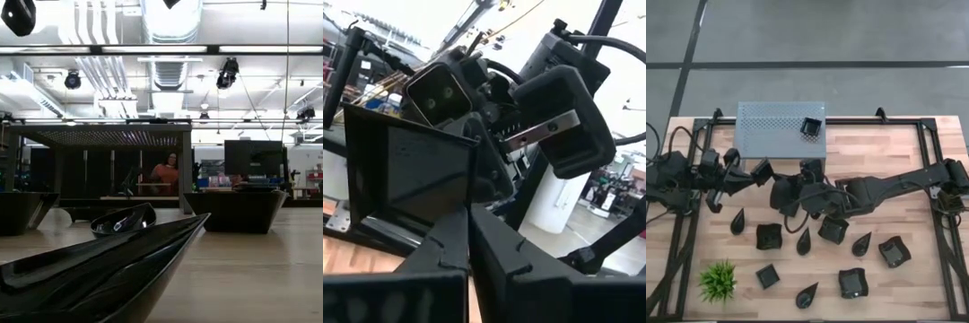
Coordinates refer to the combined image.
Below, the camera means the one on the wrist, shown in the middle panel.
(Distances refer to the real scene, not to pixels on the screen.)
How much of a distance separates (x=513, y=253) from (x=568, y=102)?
0.130m

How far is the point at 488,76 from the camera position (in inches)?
9.18

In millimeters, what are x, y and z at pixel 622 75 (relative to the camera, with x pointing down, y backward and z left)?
(-1073, -3858, -1683)

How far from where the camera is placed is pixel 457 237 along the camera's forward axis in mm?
76

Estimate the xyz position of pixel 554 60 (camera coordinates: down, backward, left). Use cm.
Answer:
(-8.4, -25.1, -5.6)

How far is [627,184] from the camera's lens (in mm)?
4539

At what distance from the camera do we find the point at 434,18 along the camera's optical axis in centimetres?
415.0

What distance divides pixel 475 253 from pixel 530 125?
119 mm

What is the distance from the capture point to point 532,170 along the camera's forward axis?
2.466 ft

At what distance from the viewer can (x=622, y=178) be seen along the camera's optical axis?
15.017ft

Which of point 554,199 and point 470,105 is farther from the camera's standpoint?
point 554,199

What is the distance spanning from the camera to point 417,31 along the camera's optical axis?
13.872 feet

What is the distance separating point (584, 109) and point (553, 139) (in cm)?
2.6

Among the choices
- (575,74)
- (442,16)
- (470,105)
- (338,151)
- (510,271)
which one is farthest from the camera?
(442,16)

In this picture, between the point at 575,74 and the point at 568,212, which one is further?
the point at 568,212

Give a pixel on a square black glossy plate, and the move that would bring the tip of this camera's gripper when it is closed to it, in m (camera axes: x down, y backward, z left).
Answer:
(410,171), offset (-0.015, -0.032, 0.032)

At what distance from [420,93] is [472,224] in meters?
0.162

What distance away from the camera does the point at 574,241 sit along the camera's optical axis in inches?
177.99
